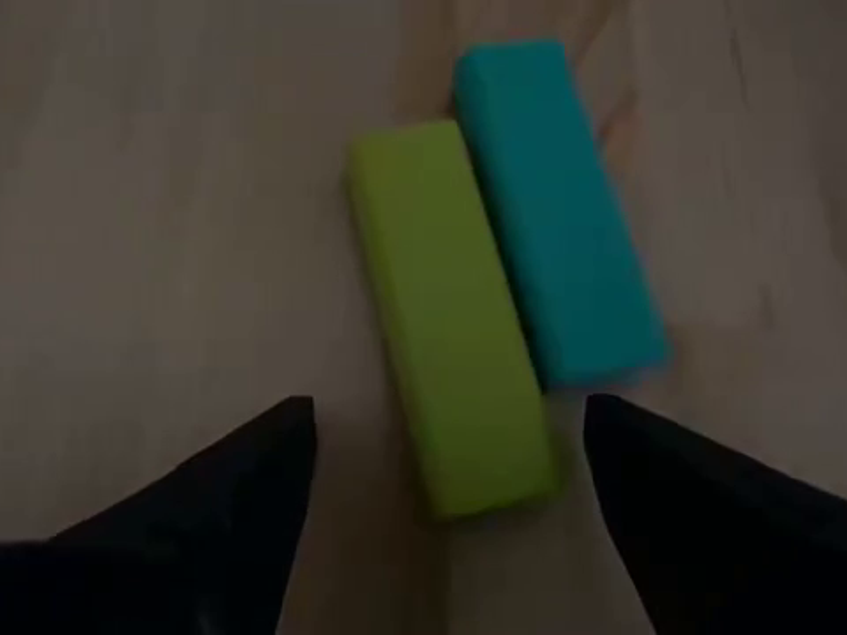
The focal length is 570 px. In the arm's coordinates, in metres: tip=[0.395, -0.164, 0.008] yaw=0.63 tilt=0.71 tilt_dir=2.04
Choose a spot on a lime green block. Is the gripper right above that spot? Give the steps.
Lime green block: at (449, 314)
Going straight down, the gripper lands at: (452, 422)
Gap right in the picture ≈ -0.002 m
Gap up in the picture ≈ 0.019 m
Picture right, in the arm's axes = (cos(yaw), sin(yaw)) = (cos(0.63), sin(0.63)) = (0.808, 0.589)
Picture up, in the arm's axes = (-sin(yaw), cos(yaw)) = (-0.589, 0.808)
Move = gap right × picture right + gap up × picture up = -0.002 × (0.808, 0.589) + 0.019 × (-0.589, 0.808) = (-0.013, 0.014) m
New position = tip + move = (0.395, -0.164) + (-0.013, 0.014) = (0.382, -0.150) m
Distance to move = √((-0.013)² + 0.014²) = 0.019 m
Lined up (within 0.02 m)? 0.019 < 0.02, so yes
